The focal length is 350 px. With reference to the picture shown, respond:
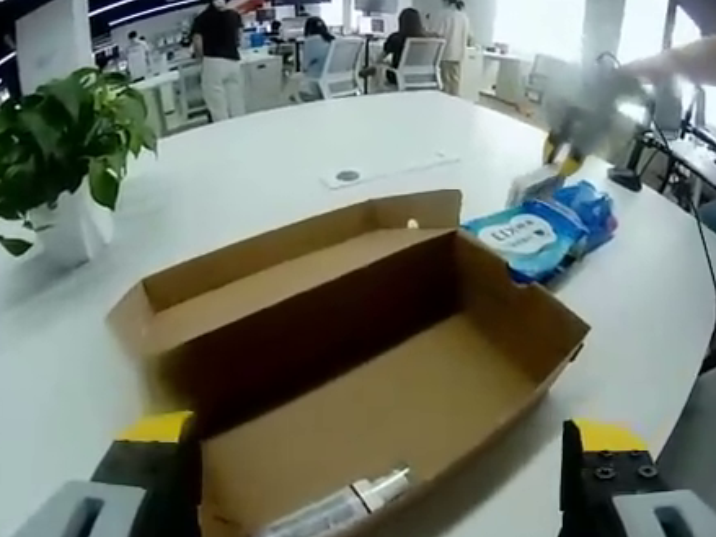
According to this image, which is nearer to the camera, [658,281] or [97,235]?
[658,281]

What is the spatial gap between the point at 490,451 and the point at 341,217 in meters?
0.308

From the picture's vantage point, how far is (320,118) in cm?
88.4

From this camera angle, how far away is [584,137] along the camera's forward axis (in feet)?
1.305

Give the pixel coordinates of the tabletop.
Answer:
[25,343]

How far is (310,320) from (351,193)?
322 mm

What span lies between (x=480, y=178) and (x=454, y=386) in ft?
1.417

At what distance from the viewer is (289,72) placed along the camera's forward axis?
270.3 centimetres

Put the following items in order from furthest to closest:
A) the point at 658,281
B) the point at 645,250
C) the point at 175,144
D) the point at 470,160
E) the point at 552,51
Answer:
the point at 552,51, the point at 175,144, the point at 470,160, the point at 645,250, the point at 658,281

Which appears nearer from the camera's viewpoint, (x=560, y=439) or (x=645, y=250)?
(x=560, y=439)

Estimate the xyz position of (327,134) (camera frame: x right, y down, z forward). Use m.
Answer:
(-0.077, -0.315, 0.769)

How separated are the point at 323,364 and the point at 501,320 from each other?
0.165 meters

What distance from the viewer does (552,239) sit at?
372mm

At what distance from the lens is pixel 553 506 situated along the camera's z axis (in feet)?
0.608

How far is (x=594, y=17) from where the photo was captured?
2.658 metres

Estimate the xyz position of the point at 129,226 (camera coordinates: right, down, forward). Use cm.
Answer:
(-39.8, -7.1, 49.8)

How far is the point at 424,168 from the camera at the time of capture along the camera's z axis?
24.19 inches

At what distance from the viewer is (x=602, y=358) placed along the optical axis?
0.286 meters
